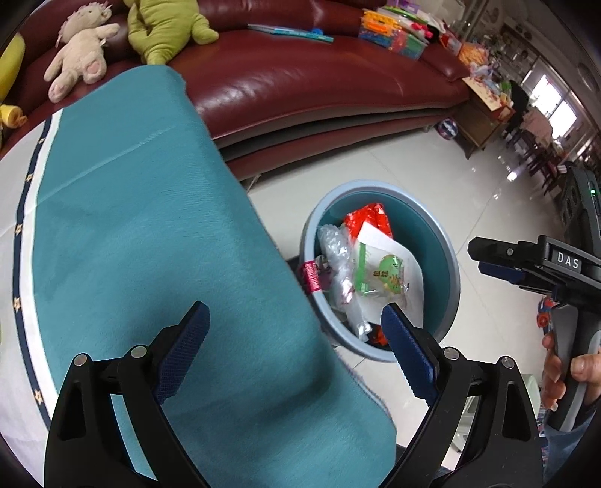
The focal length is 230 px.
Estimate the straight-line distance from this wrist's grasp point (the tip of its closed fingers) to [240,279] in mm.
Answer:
39

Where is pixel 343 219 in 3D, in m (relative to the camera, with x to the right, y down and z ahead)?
(0.069, -0.035, 0.314)

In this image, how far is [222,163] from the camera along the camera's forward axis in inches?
7.54

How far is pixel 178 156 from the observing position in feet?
0.570

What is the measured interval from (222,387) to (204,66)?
59.1 cm

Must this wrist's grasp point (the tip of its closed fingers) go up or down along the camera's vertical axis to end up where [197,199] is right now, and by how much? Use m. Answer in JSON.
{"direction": "up", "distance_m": 0.068}

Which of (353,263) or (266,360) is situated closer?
(266,360)

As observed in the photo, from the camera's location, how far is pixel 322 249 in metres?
0.274

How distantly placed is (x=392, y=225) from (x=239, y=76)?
0.432 m

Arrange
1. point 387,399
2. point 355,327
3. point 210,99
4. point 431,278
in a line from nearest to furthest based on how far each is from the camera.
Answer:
point 355,327, point 431,278, point 210,99, point 387,399

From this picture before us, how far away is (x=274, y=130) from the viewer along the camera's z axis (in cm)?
49.9

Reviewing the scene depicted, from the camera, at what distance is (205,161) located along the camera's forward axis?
0.578 ft

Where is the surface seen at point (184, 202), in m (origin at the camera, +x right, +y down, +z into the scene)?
(-0.082, -0.031, 0.158)

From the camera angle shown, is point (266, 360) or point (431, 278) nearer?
point (266, 360)

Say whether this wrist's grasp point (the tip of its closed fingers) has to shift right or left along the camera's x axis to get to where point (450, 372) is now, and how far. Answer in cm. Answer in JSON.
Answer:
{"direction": "right", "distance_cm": 5.3}

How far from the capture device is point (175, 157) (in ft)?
0.568

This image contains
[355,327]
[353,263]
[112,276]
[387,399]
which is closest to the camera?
[112,276]

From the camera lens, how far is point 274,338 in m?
0.136

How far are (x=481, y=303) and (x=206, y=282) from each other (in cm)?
113.4

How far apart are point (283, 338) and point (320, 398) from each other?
49 mm

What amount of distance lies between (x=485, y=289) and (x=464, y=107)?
1.239 m

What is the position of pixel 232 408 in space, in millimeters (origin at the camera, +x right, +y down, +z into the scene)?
(-38, 100, 112)

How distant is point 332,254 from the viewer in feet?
0.882

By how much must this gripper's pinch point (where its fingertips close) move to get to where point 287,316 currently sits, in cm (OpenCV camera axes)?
(-0.4, 1.3, 1.6)

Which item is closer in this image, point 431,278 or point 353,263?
point 353,263

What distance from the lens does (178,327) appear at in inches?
3.25

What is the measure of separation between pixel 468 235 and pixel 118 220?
129.5 cm
